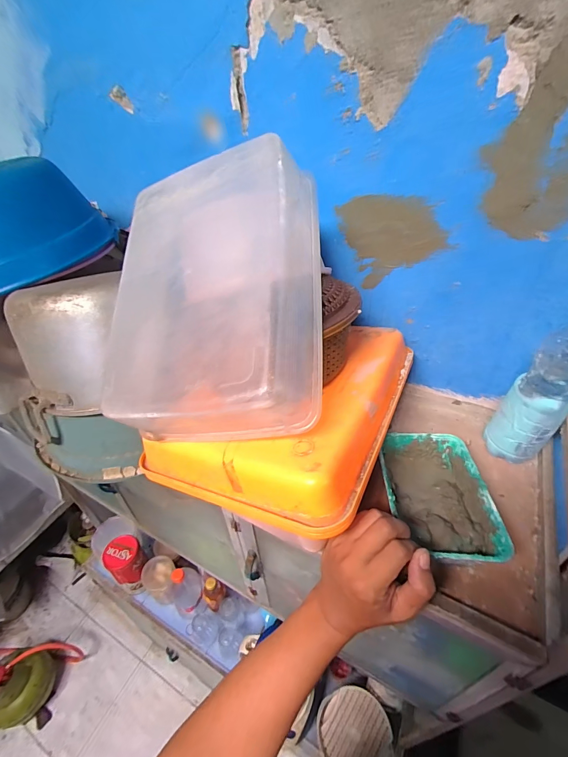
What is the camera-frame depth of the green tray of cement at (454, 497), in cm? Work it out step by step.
Opposite edges: (408, 433), (468, 562)
Actual size across the line of sight ~ 17.3 cm
Size in the image = sqrt((468 - 408)**2 + (562 - 433)**2) = 142 px
Focal length ~ 340 px
Distance from the camera = focal length * actual size / size in the image = 340 * 17.3 / 142 = 41.4 cm
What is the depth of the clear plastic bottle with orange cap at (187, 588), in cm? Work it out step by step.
Opposite edges: (185, 567), (189, 614)
Actual size across the line of sight ~ 13.7 cm
Size in the image = sqrt((189 - 185)**2 + (614 - 567)**2) = 47 px
Distance from the camera = focal length * actual size / size in the image = 340 * 13.7 / 47 = 99.1 cm
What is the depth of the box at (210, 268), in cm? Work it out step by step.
Opposite edges: (255, 138), (253, 439)
Actual size across the line of sight ~ 30.6 cm
Size in the image = sqrt((255 - 253)**2 + (439 - 138)**2) = 301 px
Distance from the camera = focal length * actual size / size in the image = 340 * 30.6 / 301 = 34.6 cm
